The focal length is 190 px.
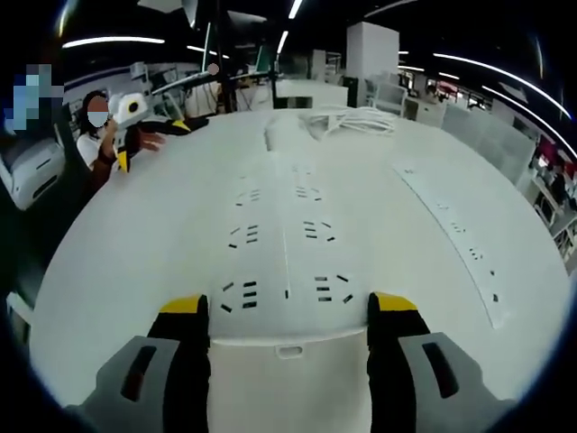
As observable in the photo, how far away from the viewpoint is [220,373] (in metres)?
0.084

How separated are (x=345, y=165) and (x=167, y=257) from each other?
25.8 centimetres

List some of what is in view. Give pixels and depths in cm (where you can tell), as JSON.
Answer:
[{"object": "long slotted channel", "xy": [461, 244]}, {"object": "power strip", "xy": [284, 234], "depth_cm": 12.8}]

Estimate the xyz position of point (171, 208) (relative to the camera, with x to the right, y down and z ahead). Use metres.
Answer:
(-0.144, -0.009, 0.205)

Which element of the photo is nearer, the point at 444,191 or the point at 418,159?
the point at 444,191

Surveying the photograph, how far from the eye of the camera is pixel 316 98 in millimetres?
1766

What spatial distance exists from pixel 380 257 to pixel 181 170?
0.310m

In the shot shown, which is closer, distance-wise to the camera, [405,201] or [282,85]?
[405,201]

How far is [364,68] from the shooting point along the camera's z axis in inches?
121.96

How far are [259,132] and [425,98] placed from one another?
4865 millimetres

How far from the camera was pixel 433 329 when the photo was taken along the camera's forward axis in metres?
0.092

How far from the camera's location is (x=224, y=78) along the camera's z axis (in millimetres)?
744

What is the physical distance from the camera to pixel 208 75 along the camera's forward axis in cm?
60.0

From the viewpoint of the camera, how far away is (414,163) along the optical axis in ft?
0.938

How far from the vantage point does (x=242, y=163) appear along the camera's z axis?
0.281 metres

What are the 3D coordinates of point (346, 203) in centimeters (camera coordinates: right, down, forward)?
(6.4, -1.4, 20.1)

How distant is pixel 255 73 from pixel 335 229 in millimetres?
1588

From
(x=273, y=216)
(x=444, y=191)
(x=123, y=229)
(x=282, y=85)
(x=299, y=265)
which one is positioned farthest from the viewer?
(x=282, y=85)
